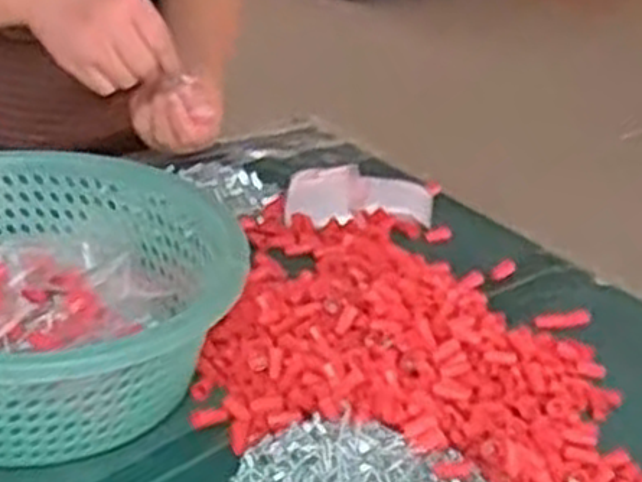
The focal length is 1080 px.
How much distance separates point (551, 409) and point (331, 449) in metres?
0.169

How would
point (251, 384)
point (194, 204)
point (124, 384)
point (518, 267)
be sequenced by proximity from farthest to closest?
point (518, 267) > point (194, 204) > point (251, 384) > point (124, 384)

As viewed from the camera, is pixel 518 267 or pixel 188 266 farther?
pixel 518 267

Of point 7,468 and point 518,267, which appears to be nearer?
point 7,468

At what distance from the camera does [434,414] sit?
667 millimetres

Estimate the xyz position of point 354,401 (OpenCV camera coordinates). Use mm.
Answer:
(21, 100, 667)

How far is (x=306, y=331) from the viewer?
2.492 ft

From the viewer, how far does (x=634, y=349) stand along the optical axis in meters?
0.816

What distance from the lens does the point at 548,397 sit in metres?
0.717

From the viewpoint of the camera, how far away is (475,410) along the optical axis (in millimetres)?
696

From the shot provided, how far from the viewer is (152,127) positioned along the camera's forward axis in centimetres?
98.4

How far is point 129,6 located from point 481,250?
0.365 metres

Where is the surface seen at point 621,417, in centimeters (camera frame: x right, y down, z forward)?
(20.6, 12.2, 74.2)

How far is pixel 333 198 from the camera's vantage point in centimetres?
96.8

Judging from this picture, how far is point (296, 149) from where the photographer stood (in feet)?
3.718

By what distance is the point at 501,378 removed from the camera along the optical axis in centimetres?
73.4

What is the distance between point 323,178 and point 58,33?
270mm

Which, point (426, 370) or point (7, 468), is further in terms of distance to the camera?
point (426, 370)

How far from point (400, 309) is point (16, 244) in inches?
11.35

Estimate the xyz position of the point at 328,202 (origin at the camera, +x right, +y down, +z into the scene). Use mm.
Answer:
(6, -33, 956)

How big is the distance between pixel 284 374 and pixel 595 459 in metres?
0.205

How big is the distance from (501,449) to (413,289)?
176 millimetres

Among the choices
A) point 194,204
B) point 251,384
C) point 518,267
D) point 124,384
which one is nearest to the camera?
point 124,384
